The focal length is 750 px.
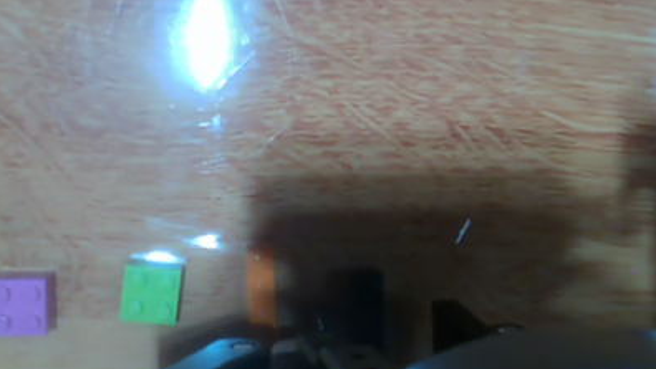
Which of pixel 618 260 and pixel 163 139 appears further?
pixel 618 260

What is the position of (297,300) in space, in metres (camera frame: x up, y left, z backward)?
(-0.035, 0.009, -0.225)

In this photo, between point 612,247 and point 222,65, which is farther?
point 612,247

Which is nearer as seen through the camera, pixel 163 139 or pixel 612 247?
pixel 163 139

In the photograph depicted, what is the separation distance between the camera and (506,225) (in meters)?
0.23

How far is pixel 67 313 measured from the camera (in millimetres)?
217

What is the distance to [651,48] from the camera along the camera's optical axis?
23.3cm

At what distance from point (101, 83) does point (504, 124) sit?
12.0cm

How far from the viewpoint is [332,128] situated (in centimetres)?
22.2

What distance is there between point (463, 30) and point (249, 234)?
8.7cm

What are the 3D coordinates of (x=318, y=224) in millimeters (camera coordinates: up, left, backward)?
(-12, 3, -224)

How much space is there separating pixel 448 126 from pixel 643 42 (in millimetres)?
64

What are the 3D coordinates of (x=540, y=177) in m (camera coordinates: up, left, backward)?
(0.002, -0.064, -0.232)

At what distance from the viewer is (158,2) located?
213 mm

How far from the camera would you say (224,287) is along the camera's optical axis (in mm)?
222

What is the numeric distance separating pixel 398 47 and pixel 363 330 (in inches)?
3.36

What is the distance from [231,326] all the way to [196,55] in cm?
8.1

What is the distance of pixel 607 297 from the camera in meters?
0.24

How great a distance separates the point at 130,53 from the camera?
213mm

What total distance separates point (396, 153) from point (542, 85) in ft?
0.16

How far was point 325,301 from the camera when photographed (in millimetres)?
227
